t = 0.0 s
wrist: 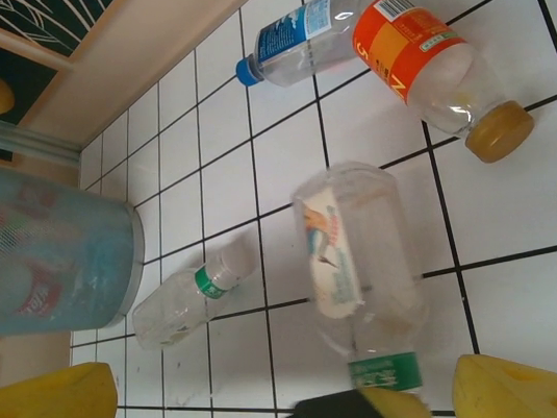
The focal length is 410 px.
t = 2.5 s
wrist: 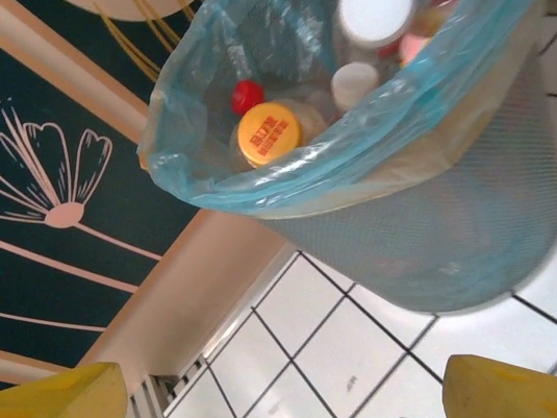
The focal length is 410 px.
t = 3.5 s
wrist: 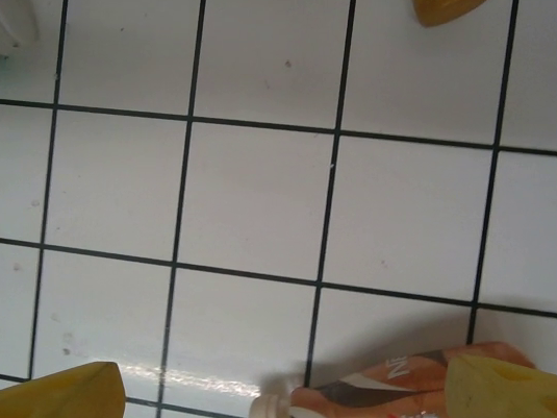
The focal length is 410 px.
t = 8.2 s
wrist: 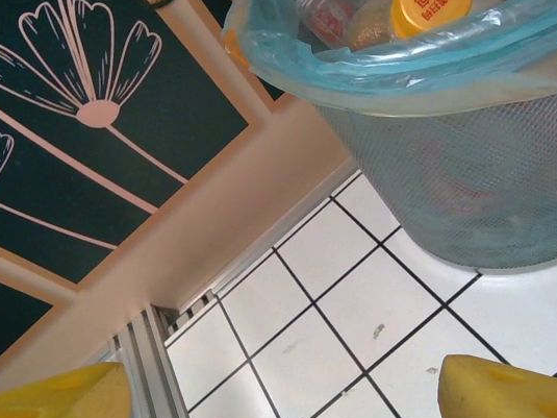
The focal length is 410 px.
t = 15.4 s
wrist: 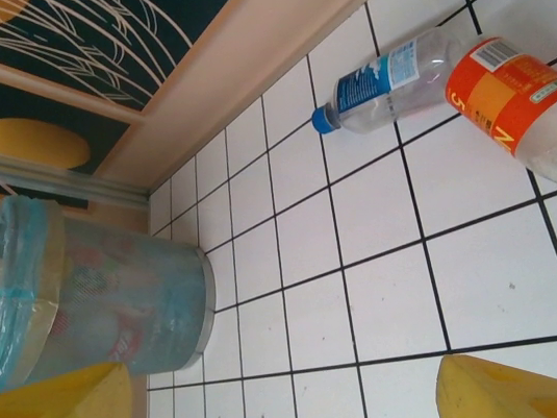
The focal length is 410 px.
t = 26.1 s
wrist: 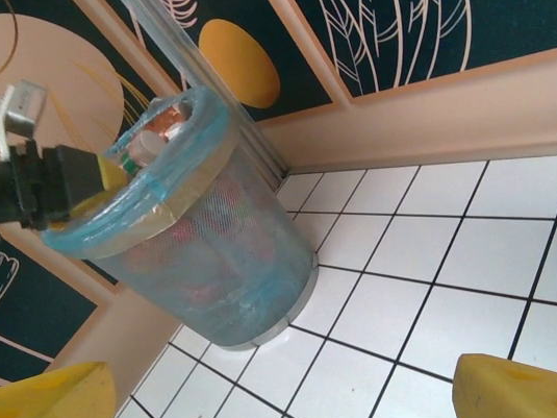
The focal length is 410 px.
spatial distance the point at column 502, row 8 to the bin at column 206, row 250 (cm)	40.7
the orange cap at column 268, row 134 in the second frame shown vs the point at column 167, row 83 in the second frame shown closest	orange cap at column 268, row 134 in the second frame shown
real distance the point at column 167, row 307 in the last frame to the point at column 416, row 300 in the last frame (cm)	30.6
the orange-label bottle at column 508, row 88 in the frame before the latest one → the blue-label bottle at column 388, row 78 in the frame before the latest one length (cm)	11.2
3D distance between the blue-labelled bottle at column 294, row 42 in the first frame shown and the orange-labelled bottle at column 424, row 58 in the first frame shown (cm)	14.3
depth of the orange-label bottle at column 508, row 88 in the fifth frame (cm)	28.6
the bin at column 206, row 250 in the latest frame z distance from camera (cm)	45.5
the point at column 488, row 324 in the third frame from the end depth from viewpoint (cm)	36.1
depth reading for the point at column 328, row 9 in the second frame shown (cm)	36.5
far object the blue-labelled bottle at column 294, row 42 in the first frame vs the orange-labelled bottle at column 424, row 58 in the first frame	blue-labelled bottle
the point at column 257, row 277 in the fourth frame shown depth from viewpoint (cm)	52.9
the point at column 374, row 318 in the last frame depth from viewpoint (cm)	47.8
